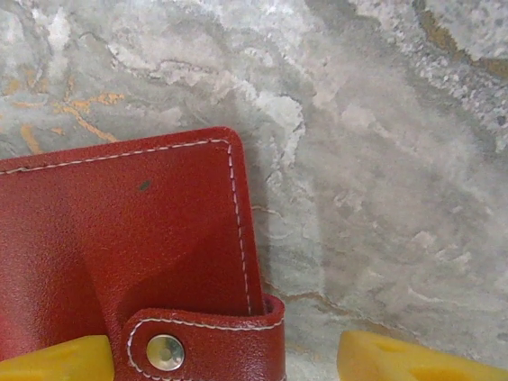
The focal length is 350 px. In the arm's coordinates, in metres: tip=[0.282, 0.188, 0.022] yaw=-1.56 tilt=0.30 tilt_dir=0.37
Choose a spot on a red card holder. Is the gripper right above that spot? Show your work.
Red card holder: pixel (121, 240)
Where the gripper would land: (224, 349)
Offset right in the image ≈ -0.025 m
Offset up in the image ≈ 0.030 m
Image right, in the arm's axes = (cos(yaw), sin(yaw)) = (cos(-1.56), sin(-1.56)) = (0.011, -1.000)
Image up, in the arm's axes = (-sin(yaw), cos(yaw)) = (1.000, 0.011)
Move = offset right × image right + offset up × image up = -0.025 × (0.011, -1.000) + 0.030 × (1.000, 0.011) = (0.030, 0.025) m
Goal = tip + move = (0.282, 0.188) + (0.030, 0.025) = (0.312, 0.213) m
Distance to move = √(0.030² + 0.025²) = 0.039 m
Lined up (within 0.02 m)? 0.039 ≥ 0.02, so no
